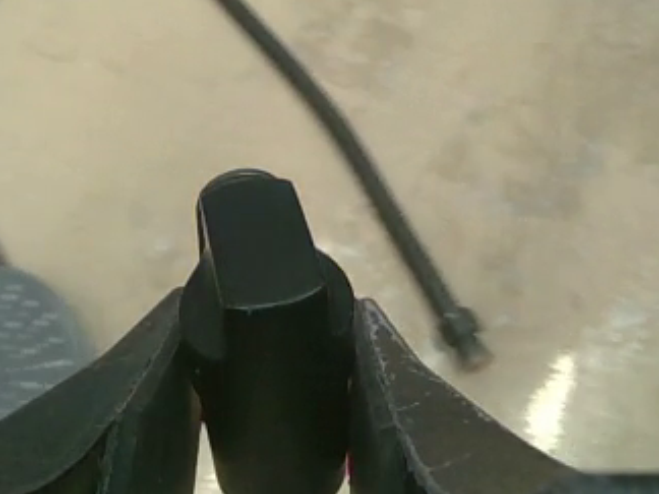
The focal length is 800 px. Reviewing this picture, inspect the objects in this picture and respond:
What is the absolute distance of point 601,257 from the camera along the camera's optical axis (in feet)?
1.618

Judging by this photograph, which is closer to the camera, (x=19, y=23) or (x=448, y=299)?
(x=448, y=299)

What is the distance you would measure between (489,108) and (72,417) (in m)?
0.485

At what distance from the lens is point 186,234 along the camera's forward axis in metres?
0.475

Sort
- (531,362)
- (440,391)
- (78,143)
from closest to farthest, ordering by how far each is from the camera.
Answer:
(440,391), (531,362), (78,143)

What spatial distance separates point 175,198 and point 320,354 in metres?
0.388

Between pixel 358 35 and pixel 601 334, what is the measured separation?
26.0 centimetres

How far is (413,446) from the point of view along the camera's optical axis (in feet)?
0.268

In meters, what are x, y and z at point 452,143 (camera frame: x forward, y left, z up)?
(0.522, -0.081, 0.069)

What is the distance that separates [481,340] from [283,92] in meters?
0.209

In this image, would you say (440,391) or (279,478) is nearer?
(440,391)

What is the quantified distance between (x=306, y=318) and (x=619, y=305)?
16.27 inches

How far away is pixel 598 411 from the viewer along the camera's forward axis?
447 millimetres

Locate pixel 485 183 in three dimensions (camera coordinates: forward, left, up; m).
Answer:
(0.511, -0.100, 0.041)

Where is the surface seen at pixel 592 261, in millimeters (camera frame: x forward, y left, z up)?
(491, -162, -8)

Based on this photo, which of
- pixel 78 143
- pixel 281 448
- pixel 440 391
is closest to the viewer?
pixel 440 391

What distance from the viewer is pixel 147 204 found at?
482 millimetres

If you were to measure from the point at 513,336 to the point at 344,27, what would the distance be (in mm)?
250

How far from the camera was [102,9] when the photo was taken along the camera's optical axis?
21.73 inches

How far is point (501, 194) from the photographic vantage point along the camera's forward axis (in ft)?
1.665

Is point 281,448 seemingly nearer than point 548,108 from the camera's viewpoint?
Yes

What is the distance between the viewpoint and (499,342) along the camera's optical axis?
1.512 feet

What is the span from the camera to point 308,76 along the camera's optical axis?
1.745 ft
